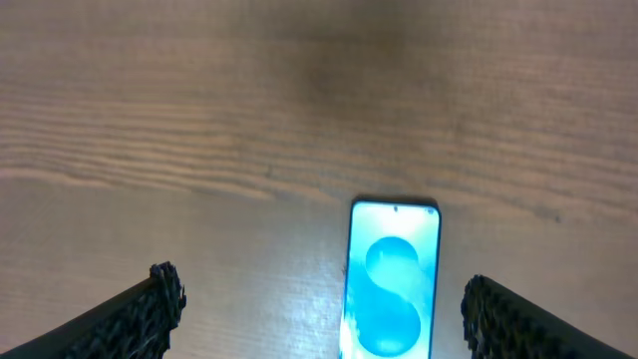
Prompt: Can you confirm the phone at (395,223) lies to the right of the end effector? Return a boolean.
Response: True

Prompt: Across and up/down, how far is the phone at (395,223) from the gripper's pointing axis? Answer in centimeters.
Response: Right: 6.3 centimeters, down: 8.2 centimeters

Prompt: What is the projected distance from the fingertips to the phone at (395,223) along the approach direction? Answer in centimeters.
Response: 15.9 centimeters

